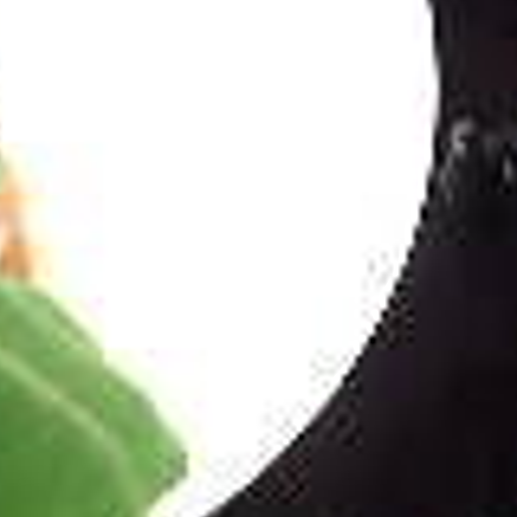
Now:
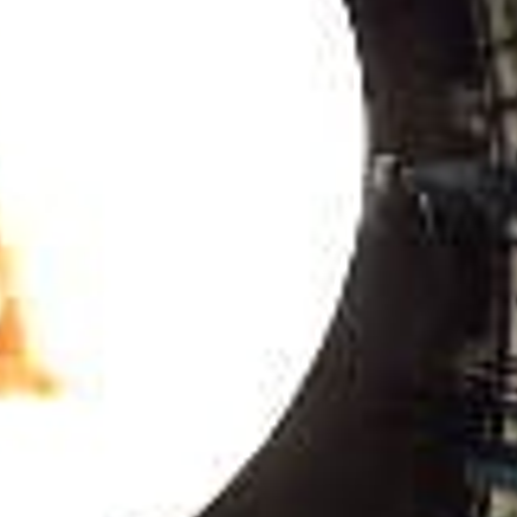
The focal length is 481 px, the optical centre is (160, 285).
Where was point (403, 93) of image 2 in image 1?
[479, 52]
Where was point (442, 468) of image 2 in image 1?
[516, 460]
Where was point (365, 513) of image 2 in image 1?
[431, 503]
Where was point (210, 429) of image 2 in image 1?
[254, 398]
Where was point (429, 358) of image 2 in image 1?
[508, 341]
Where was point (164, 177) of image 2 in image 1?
[203, 106]
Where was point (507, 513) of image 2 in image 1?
out of view
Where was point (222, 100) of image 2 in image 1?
[270, 22]
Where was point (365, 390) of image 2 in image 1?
[438, 372]
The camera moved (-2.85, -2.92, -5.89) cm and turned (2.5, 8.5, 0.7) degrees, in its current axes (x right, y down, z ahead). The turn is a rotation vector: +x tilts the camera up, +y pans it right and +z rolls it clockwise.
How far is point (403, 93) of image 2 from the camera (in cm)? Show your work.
Match in image 1: (479, 52)
Lens distortion: too large to triangulate
Depth by eye ≈ 167.8 cm
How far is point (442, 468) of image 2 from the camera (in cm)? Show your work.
Match in image 1: (516, 460)
Lens distortion: too large to triangulate
Depth by eye ≈ 182.9 cm
